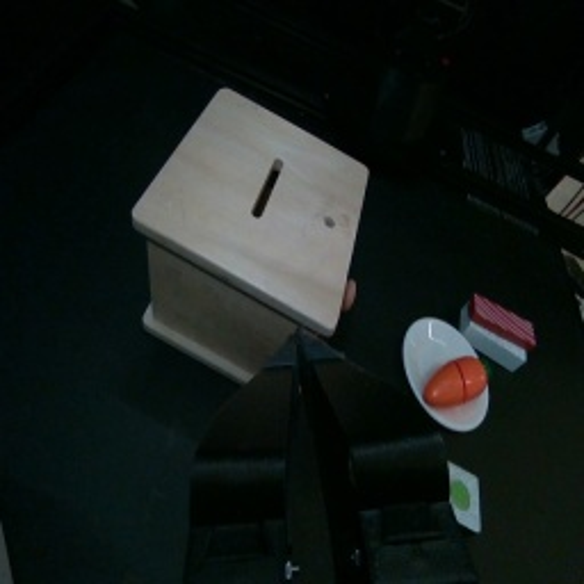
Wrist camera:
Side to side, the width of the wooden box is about 0.144 meters.
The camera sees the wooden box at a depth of 0.255 meters.
